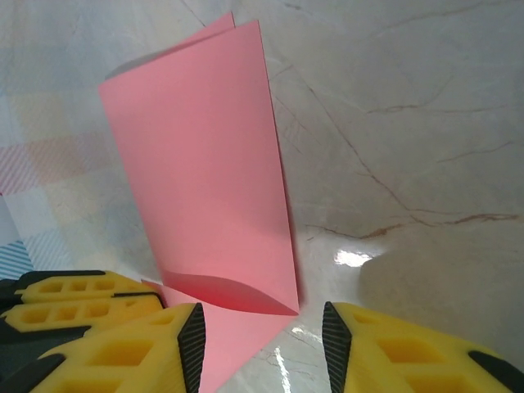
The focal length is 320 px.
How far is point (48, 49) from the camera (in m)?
0.19
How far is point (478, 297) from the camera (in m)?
0.07
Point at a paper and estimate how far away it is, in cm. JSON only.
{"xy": [190, 114], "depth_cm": 12.1}
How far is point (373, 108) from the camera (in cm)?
7.4
